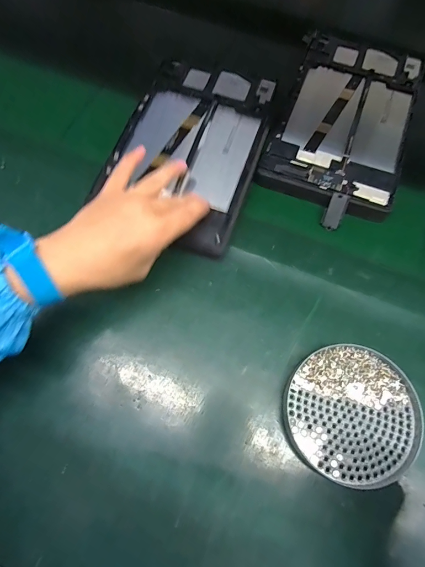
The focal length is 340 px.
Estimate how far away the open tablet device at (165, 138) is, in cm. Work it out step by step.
Edge pixels: (237, 73), (176, 245)
Actual size ~ 20.5 cm
Apparent size = sqrt((237 - 176)**2 + (245 - 73)**2) = 182 px
Depth = focal length * actual size / apparent size = 340 * 20.5 / 182 = 38.3 cm
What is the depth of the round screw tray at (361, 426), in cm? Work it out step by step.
Edge pixels: (353, 344), (353, 489)
Actual size ~ 12.9 cm
Apparent size = 489 - 344 = 145 px
Depth = focal length * actual size / apparent size = 340 * 12.9 / 145 = 30.2 cm
